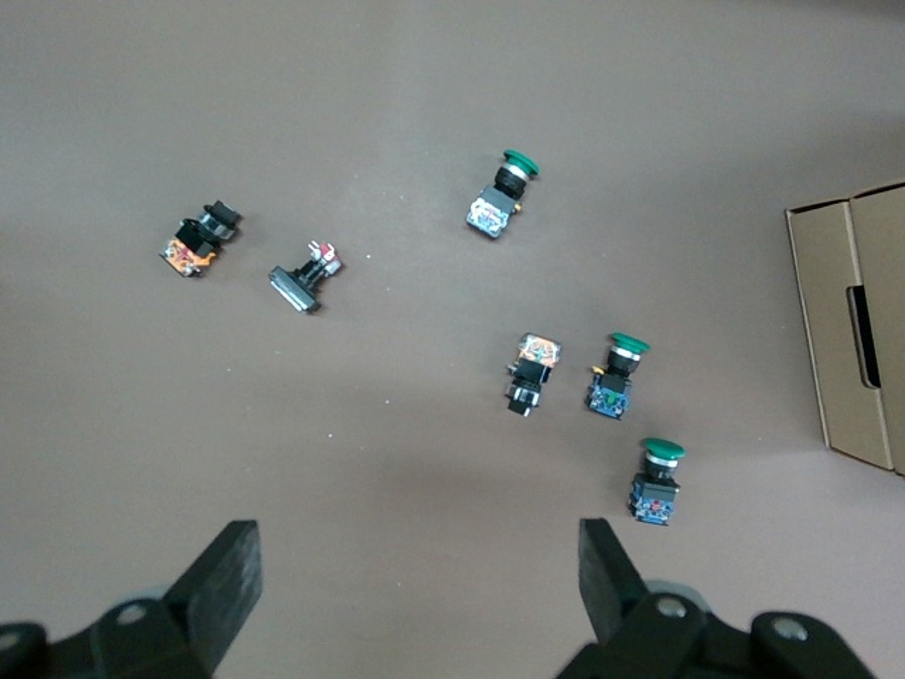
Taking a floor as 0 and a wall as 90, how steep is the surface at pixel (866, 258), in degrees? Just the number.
88
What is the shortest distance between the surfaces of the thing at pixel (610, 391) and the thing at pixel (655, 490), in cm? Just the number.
3.6
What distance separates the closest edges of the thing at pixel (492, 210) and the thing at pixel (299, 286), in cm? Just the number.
12.7
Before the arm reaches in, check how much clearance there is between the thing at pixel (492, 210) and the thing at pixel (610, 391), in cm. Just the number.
14.3
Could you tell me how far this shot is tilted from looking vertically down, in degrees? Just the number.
4
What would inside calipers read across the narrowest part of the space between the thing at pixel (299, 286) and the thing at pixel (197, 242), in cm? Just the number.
5.5
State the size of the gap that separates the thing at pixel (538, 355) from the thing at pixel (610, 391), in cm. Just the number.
3.8
